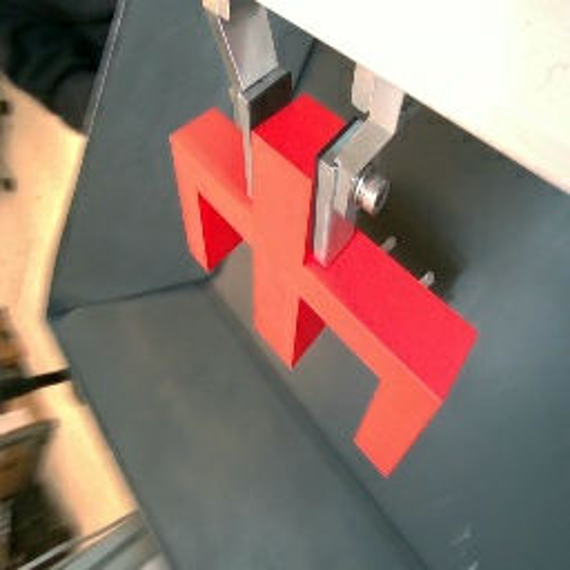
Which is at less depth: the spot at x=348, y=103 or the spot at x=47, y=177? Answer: The spot at x=348, y=103
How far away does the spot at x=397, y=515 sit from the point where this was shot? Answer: Approximately 40.6 centimetres
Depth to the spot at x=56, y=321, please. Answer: Approximately 51.2 centimetres
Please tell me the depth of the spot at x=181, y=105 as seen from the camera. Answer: Approximately 43.9 centimetres
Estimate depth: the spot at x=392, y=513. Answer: Approximately 40.8 centimetres
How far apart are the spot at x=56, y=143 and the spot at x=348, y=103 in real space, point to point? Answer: Approximately 236.4 centimetres
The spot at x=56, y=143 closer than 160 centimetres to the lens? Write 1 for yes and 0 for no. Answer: 0
